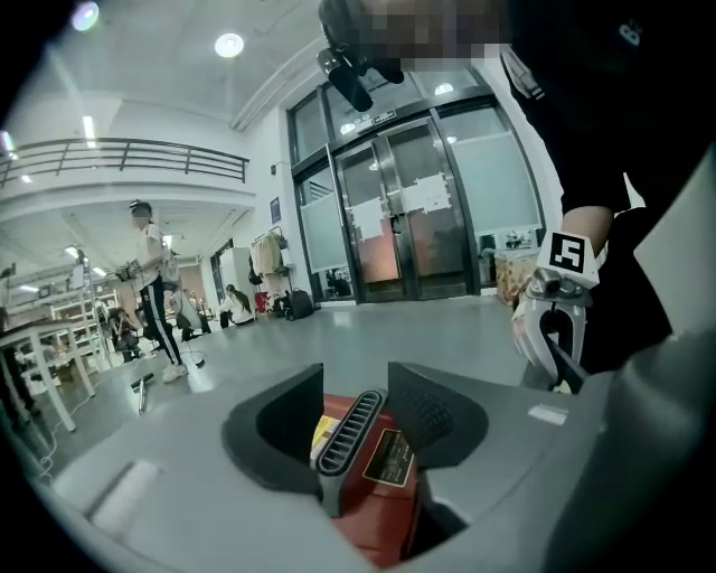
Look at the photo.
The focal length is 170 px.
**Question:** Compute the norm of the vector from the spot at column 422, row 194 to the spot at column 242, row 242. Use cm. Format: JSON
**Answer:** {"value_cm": 406}

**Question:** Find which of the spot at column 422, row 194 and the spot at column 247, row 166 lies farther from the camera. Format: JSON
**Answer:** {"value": "spot at column 247, row 166"}

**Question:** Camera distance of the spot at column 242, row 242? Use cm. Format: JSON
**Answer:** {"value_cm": 366}

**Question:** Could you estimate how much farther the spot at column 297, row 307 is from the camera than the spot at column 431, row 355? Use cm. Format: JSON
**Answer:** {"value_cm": 149}

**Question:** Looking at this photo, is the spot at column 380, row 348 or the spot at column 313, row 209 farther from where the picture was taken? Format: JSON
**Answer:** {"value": "spot at column 313, row 209"}

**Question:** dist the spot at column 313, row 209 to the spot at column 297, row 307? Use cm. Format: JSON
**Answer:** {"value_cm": 170}

